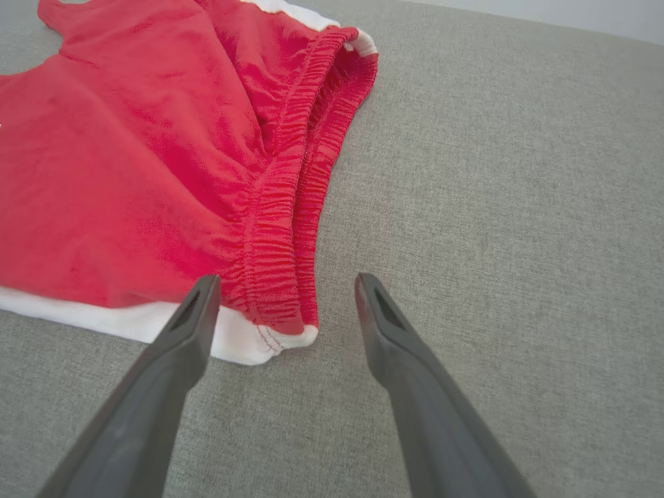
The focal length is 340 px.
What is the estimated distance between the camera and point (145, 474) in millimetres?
57

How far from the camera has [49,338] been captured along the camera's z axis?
13.8cm

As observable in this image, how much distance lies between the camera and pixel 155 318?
14.1cm

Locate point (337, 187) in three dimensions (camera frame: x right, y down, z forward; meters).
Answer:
(0.002, -0.032, 0.176)

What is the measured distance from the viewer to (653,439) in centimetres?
12.9

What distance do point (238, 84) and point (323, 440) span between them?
0.173 meters

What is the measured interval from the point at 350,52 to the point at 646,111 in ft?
0.662

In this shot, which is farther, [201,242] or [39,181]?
[39,181]

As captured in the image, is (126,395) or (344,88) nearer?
(126,395)

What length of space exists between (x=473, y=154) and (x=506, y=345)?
0.104 metres

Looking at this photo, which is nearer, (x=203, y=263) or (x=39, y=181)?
(x=203, y=263)

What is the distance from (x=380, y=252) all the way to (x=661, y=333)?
4.73 inches

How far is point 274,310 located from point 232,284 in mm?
19

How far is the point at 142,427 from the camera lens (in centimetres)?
5.9

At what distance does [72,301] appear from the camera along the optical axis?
0.463ft

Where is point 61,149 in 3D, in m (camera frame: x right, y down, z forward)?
(-0.148, -0.055, 0.169)

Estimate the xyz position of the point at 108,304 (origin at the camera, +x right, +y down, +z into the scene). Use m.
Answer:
(-0.098, 0.024, 0.139)

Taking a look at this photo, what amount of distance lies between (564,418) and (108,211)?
0.210 metres

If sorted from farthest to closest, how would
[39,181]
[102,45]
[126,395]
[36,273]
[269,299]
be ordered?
[102,45], [39,181], [36,273], [269,299], [126,395]

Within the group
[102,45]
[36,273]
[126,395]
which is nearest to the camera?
[126,395]

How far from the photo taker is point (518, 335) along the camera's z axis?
5.80 inches

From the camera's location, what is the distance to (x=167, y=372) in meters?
0.069

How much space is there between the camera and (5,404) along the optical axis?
0.425 feet
